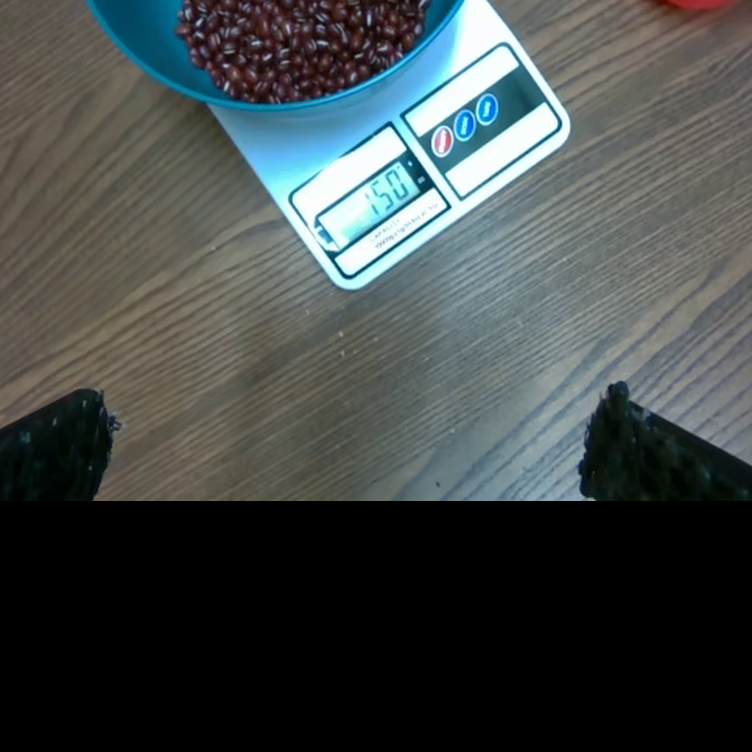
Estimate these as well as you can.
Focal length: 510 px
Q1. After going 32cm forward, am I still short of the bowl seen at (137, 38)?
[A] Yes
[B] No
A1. B

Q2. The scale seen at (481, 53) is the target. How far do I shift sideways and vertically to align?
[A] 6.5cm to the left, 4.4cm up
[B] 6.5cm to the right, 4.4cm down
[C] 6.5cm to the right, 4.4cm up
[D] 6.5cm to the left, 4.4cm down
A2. C

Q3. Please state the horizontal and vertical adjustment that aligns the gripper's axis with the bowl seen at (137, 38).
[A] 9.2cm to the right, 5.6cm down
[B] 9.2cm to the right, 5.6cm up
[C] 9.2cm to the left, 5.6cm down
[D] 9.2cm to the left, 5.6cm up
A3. D

